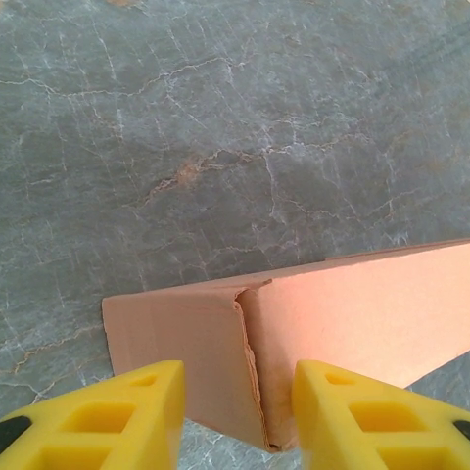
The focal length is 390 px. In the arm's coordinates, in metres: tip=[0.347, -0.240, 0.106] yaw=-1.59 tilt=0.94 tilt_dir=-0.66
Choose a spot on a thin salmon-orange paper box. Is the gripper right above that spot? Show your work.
Thin salmon-orange paper box: pixel (384, 315)
Spot straight below the gripper: (240, 378)
Error right in the picture ≈ 0.052 m
Error up in the picture ≈ 0.016 m
Picture right, in the arm's axes = (cos(yaw), sin(yaw)) = (cos(-1.59), sin(-1.59)) = (-0.019, -1.000)
Picture up, in the arm's axes = (-sin(yaw), cos(yaw)) = (1.000, -0.019)
Move = error right × picture right + error up × picture up = 0.052 × (-0.019, -1.000) + 0.016 × (1.000, -0.019) = (0.015, -0.052) m
Target = tip + move = (0.347, -0.240) + (0.015, -0.052) = (0.362, -0.292) m
Distance to move = √(0.015² + (-0.052)²) = 0.054 m
Lined up (within 0.02 m)? 0.054 ≥ 0.02, so no
